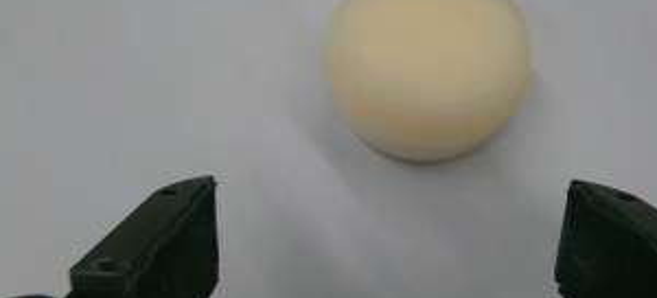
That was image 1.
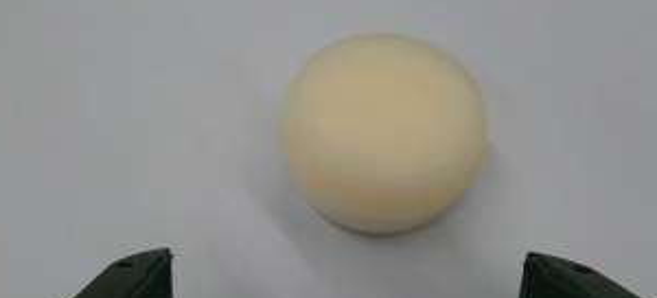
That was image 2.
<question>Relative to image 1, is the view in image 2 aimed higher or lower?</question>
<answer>Higher.</answer>
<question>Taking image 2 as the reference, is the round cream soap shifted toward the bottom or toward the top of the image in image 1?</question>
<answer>Toward the top.</answer>
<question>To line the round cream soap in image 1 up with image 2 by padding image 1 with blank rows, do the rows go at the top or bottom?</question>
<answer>Top.</answer>
